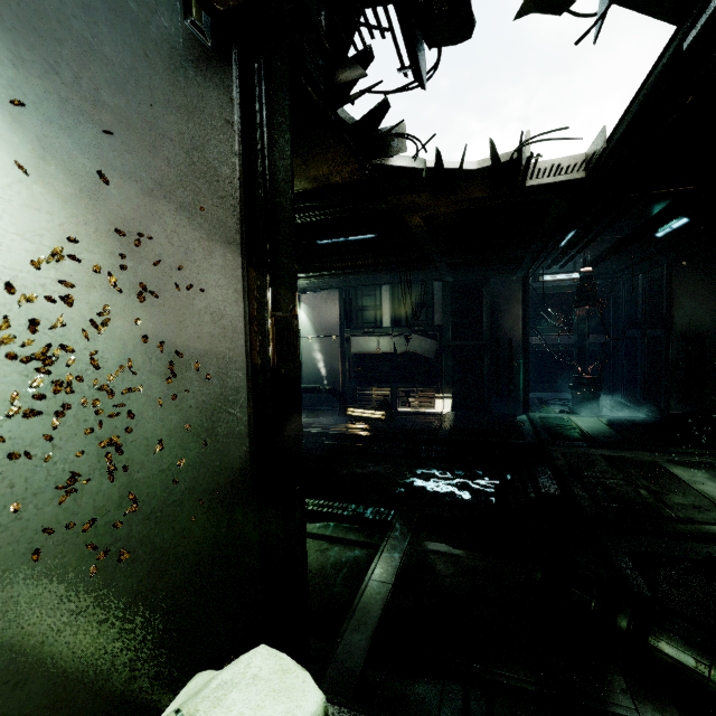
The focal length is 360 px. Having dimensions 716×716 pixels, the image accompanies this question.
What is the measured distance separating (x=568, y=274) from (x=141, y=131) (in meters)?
14.9

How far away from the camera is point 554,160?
425 cm

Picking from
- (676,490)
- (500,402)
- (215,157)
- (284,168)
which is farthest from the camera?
(500,402)

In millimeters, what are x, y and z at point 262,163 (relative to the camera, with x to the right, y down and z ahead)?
(-475, -964, 1778)

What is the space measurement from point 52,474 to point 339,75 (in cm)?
303

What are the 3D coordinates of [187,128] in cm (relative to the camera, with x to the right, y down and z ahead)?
(-63, -85, 133)

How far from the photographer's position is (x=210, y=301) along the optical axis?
143 cm

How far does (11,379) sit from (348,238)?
8092 mm

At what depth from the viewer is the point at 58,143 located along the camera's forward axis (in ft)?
3.03

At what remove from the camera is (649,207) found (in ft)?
26.2

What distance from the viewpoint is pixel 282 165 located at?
1.96 meters

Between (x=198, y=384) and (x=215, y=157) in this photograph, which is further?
(x=215, y=157)

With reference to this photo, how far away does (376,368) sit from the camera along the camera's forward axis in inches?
499

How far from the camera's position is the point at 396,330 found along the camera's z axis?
12414 millimetres

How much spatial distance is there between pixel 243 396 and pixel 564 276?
1457 cm

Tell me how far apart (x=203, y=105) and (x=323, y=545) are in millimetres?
4512

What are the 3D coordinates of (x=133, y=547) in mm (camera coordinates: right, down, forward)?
(-696, 589, 1111)

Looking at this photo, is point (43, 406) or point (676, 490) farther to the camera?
point (676, 490)

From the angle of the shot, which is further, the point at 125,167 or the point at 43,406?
the point at 125,167

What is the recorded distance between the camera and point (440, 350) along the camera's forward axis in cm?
1196

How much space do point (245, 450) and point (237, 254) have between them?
2.90ft

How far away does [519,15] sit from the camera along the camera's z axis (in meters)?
2.26

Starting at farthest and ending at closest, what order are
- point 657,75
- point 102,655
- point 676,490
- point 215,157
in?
point 676,490, point 657,75, point 215,157, point 102,655
